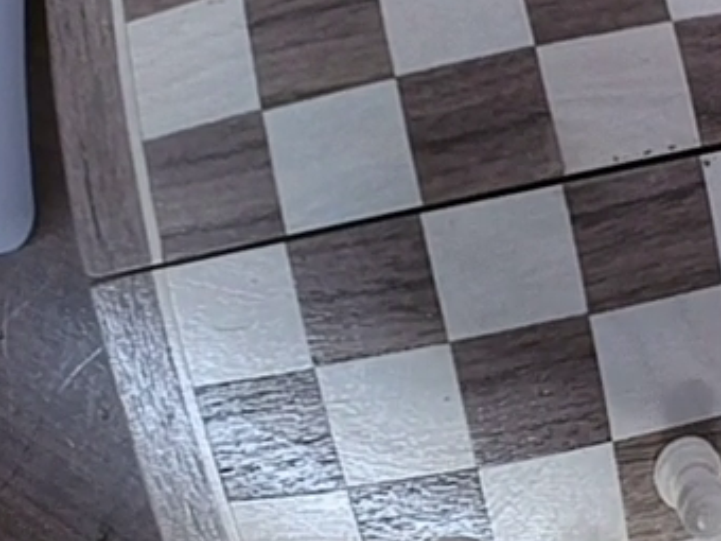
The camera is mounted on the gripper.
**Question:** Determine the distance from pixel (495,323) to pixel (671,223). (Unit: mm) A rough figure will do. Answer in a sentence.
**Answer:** The distance is about 43 mm.

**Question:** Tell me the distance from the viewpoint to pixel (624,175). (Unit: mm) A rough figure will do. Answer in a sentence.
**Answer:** It's 142 mm away.

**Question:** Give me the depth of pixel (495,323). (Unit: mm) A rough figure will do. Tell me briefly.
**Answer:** Depth: 151 mm.

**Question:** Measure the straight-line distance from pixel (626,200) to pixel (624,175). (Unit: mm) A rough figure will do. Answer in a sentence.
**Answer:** I get 5 mm.

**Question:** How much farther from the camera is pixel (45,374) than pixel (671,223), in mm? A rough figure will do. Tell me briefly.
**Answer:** By about 64 mm.

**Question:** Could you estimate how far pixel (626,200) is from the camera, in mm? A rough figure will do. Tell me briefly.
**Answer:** Somewhere near 143 mm.

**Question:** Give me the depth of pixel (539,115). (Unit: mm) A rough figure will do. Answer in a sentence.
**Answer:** I'd say 145 mm.

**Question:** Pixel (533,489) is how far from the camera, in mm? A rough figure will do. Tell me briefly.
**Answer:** Approximately 154 mm.

